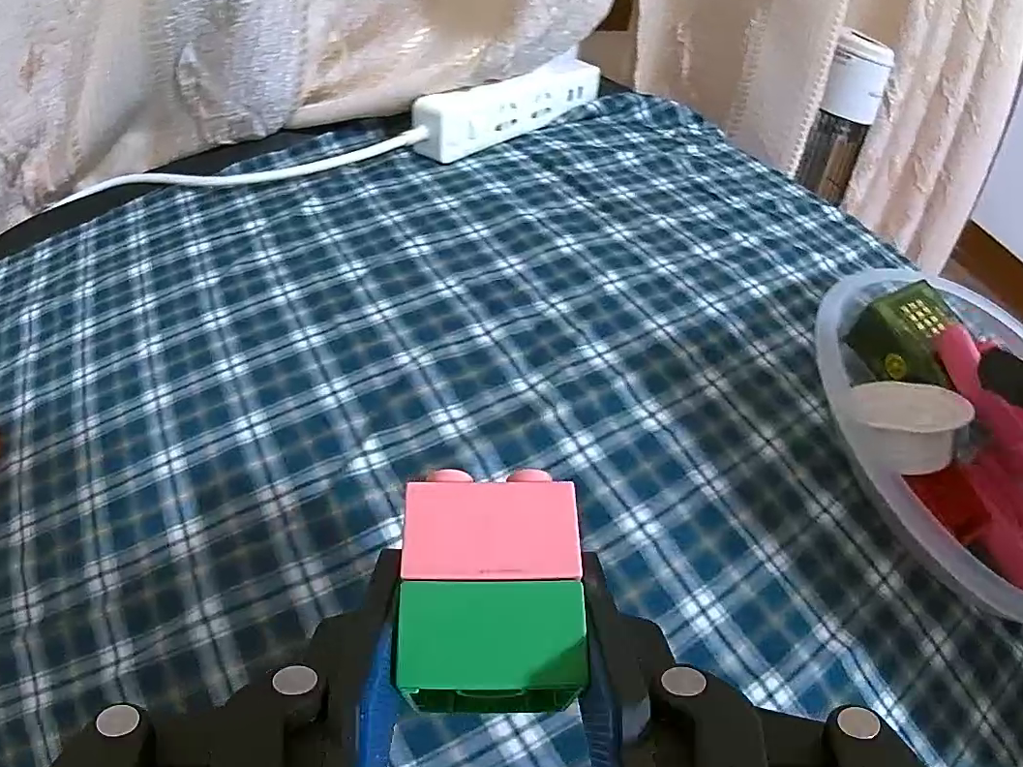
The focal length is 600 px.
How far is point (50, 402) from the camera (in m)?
0.236
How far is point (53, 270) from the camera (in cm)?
30.8
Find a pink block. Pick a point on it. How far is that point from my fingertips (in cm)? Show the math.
Where the fingertips would meet: pixel (484, 567), depth ≈ 13.1 cm
Pink block: pixel (491, 528), depth ≈ 10.3 cm
Ahead = object depth − fingertip depth = 10.3 − 13.1 = -2.8 cm
Right of the fingertips ≈ 0.1 cm
Down from the fingertips ≈ -1.4 cm
Total distance = √(ahead² + right² + down²) = √((-2.8)² + 0.1² + (-1.4)²) = 3.1 cm
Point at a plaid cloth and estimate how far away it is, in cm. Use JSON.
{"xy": [252, 356], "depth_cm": 25.9}
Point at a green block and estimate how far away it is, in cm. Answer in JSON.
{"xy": [491, 639], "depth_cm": 9.2}
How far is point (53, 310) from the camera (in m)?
0.278
